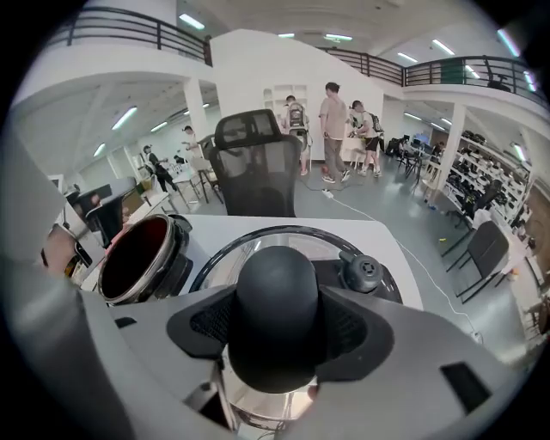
Question: camera distance: the surface at column 179, row 131 less than the surface at column 383, row 245? True or false?
Answer: false

Question: Tell me the distance from the camera to the surface at column 391, row 211. Answer in metres.
Answer: 1.66 m

Question: the depth at the surface at column 192, row 165 in metres?
Answer: 1.74 m

Question: Find the distance between the surface at column 391, row 211 and the surface at column 370, row 143. Answer in metres.
Answer: 1.59 m

